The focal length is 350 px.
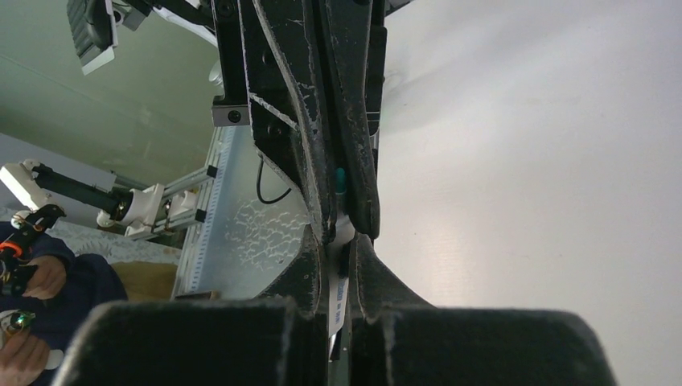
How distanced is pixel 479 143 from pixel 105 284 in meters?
0.97

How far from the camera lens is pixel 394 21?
651 millimetres

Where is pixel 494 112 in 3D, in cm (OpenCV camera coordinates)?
(19.5, -10.4, 44.7)

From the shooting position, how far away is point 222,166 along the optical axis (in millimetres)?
889

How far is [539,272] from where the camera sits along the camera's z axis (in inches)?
13.76

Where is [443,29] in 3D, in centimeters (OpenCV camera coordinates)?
(16.2, -26.6, 56.0)

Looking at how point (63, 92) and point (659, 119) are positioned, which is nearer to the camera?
point (659, 119)

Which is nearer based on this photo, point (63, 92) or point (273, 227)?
point (273, 227)

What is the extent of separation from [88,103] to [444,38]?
1614 millimetres

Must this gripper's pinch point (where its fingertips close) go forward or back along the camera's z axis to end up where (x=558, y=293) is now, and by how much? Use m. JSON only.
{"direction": "forward", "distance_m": 0.183}

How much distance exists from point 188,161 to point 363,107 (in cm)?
202.5

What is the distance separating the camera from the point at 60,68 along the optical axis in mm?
1340

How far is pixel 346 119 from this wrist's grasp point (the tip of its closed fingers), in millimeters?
60

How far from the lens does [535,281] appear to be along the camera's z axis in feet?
1.14

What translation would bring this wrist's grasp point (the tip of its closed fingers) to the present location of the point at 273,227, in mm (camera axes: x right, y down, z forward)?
(-130, 49, 506)

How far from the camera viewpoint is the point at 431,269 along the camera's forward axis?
0.43 meters

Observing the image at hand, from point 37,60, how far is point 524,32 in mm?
1661

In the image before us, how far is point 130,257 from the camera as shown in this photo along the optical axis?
1.81 metres

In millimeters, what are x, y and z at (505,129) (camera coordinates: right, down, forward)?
(201, -79, 429)

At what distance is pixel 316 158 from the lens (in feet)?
0.33

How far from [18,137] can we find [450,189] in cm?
213.9

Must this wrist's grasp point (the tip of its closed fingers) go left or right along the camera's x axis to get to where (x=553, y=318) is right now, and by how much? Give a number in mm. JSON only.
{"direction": "right", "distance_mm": 22}

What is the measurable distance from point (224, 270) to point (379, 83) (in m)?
0.65

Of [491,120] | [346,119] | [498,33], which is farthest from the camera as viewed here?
[498,33]

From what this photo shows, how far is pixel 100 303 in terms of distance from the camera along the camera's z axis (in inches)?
34.00

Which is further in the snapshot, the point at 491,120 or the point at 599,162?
the point at 491,120

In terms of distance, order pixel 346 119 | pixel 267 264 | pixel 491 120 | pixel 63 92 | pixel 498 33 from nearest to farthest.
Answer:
pixel 346 119, pixel 491 120, pixel 498 33, pixel 267 264, pixel 63 92
